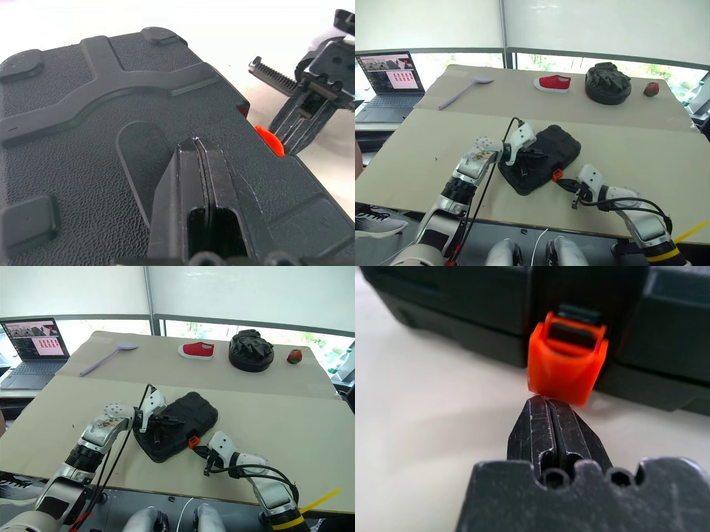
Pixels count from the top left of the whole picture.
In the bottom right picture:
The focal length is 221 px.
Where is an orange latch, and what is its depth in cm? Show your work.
Position in the image: (565, 366)
Endpoints: (528, 349), (601, 368)
Size in the image = √((601 − 528)² + (368 − 349)²) = 75 px
Real size ≈ 2.7 cm
Depth = focal length × real size ÷ size in the image = 221 × 2.7 ÷ 75 = 8.0 cm
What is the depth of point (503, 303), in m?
0.083
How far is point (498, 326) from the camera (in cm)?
9.4
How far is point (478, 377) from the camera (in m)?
0.112
